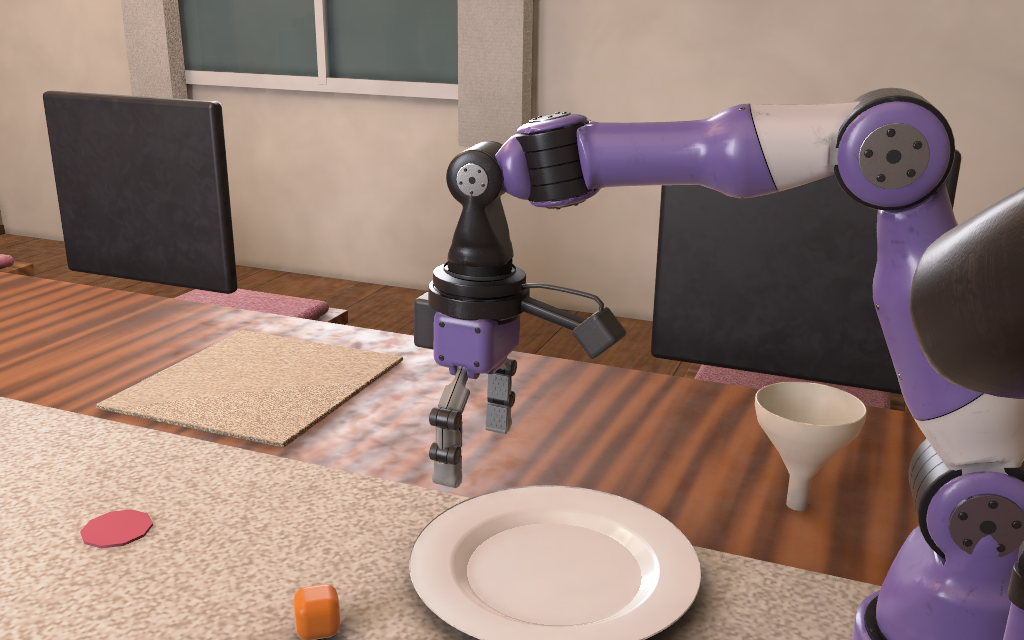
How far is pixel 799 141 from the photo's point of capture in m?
0.542

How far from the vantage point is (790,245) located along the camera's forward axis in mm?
1531

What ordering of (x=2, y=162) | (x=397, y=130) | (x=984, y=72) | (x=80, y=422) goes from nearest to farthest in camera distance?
(x=80, y=422) < (x=984, y=72) < (x=397, y=130) < (x=2, y=162)

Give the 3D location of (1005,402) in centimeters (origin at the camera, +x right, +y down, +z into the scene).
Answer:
(28.8, 4.8, 55.1)

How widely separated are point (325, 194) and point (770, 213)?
3031 mm

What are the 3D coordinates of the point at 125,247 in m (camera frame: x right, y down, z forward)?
(-0.842, -0.158, 2.058)

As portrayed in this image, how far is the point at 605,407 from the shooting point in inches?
48.10

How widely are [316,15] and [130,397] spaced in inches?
120.83

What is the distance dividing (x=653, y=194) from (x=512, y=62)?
744 millimetres

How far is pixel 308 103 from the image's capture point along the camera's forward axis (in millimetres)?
4145

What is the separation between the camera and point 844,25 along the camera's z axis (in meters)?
3.269

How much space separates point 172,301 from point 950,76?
2721 millimetres

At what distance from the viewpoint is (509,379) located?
716 mm

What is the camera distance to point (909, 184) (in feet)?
1.728

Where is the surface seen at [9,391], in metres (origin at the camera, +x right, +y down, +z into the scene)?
(-0.663, 0.094, 1.246)

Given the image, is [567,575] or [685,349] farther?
[685,349]

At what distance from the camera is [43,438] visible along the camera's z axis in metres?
1.102

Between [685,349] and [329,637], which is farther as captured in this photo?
[685,349]

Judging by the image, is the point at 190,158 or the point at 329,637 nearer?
the point at 329,637

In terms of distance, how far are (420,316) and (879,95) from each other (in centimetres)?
32.3

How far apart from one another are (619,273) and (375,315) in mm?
1016

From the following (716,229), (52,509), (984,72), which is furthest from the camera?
(984,72)

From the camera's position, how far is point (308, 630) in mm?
757
